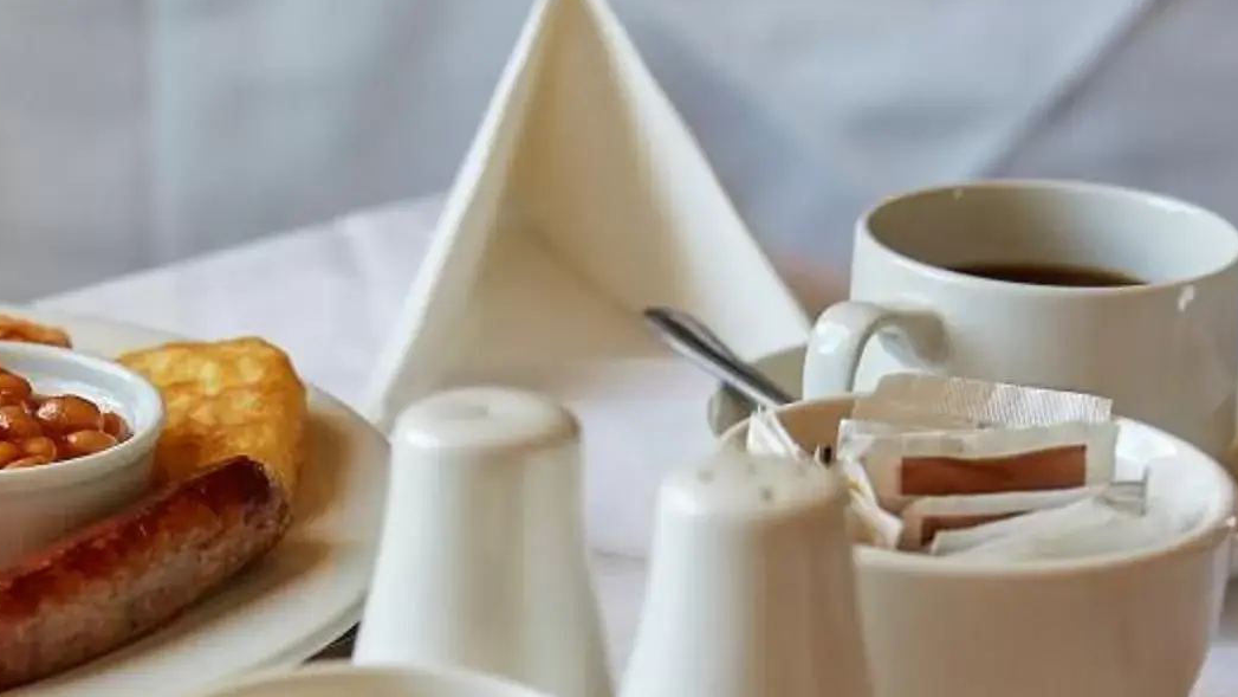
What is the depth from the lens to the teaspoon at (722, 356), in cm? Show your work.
Edges: (649, 306), (779, 408)
Real span parallel to the image plane ≈ 5.2 cm
Span in the image = sqrt((779 - 649)^2 + (408 - 306)^2) = 165 px
Focal length ≈ 2950 px
Distance = focal length * real span / span in the image = 2950 * 5.2 / 165 = 93.0 cm
